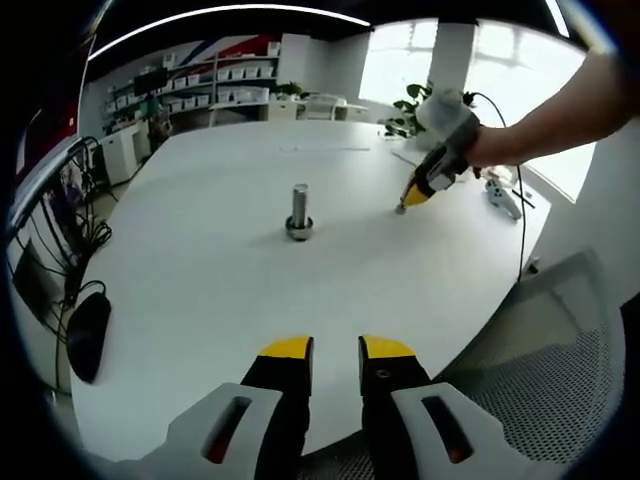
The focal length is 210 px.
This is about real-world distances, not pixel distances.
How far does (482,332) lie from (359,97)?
453.2 cm

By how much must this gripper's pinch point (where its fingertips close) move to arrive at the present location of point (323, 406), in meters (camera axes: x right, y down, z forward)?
(-0.005, 0.075, 0.004)

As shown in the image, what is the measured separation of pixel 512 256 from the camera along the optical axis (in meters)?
0.319

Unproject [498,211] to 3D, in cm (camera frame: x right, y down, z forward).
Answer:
(49.0, -9.4, 48.2)

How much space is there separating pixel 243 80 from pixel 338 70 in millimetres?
2171

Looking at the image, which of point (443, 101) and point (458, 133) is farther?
point (458, 133)

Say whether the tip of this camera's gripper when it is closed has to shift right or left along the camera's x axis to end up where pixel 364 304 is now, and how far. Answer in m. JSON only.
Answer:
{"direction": "right", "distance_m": 0.034}

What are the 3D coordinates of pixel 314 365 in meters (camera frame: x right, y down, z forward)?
(-0.015, 0.101, 0.154)

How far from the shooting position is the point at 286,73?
3653 millimetres

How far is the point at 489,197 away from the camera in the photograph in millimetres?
534

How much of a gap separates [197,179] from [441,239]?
0.491m

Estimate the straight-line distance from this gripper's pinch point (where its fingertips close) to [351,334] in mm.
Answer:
68

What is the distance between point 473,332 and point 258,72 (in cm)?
546.4

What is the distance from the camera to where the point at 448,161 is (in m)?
0.240

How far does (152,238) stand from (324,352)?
286 mm

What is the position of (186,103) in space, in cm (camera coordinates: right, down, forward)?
(-328.1, -312.5, 308.3)

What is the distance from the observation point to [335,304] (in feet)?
0.672

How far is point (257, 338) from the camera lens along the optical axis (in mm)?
165

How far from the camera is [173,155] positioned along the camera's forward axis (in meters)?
0.492

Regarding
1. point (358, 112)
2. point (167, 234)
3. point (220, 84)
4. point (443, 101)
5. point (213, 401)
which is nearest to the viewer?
point (213, 401)

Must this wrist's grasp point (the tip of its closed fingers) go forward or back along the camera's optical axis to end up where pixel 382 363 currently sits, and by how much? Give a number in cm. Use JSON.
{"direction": "back", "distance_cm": 4.4}

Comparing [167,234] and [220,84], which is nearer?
[167,234]

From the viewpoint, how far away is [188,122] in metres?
3.375

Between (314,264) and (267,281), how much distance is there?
58mm

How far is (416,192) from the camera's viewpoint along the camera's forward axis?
30.3 centimetres

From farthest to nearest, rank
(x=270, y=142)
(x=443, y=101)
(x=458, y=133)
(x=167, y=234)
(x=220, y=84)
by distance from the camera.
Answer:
(x=220, y=84) > (x=270, y=142) > (x=167, y=234) > (x=458, y=133) > (x=443, y=101)
